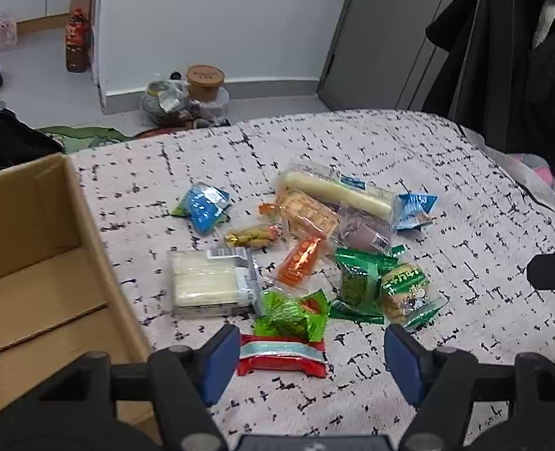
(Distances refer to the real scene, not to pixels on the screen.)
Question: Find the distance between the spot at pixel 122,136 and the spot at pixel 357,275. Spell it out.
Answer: one thousand one hundred thirteen millimetres

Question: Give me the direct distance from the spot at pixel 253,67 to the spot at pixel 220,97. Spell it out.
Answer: two hundred fifty-five millimetres

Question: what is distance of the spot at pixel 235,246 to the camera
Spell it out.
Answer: three hundred thirty-eight millimetres

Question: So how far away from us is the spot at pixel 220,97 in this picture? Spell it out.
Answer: one thousand three hundred twenty-one millimetres

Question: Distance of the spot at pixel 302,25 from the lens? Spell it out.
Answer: one thousand three hundred ninety-nine millimetres

